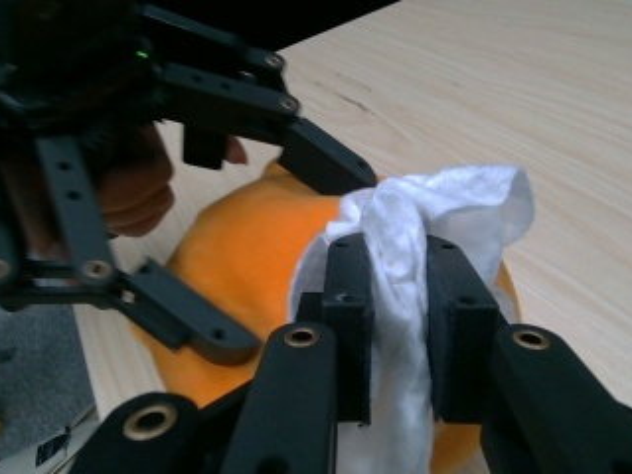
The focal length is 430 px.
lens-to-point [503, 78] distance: 36.8 cm
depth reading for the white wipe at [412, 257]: 8.8 cm
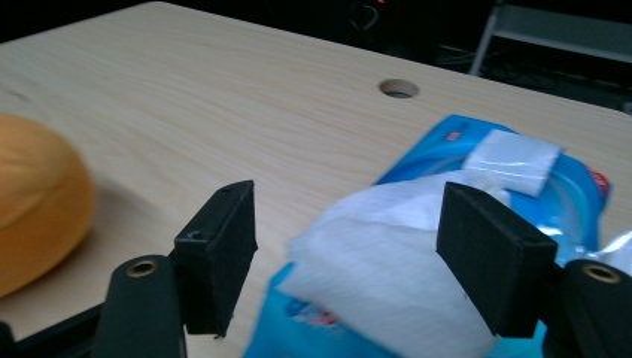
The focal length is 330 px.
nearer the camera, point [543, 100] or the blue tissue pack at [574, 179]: the blue tissue pack at [574, 179]
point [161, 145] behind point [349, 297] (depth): 18.6 cm
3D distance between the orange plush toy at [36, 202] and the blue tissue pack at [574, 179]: 29.3 cm
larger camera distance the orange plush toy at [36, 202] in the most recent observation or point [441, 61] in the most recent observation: point [441, 61] in the most recent observation
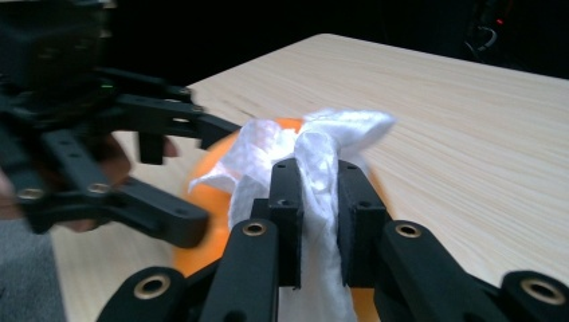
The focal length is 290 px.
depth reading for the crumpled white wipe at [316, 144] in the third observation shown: 9.6 cm
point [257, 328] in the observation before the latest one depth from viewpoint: 14.0 cm
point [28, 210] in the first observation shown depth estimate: 13.7 cm
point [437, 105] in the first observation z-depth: 35.6 cm
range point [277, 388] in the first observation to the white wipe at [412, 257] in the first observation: 4.3 cm
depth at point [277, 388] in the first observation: 5.7 cm
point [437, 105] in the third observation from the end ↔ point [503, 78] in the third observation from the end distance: 7.1 cm
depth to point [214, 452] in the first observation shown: 6.2 cm
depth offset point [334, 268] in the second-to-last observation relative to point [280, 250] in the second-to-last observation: -9.7 cm
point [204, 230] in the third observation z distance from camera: 11.1 cm
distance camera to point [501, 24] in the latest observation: 150.3 cm
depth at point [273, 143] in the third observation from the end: 16.6 cm
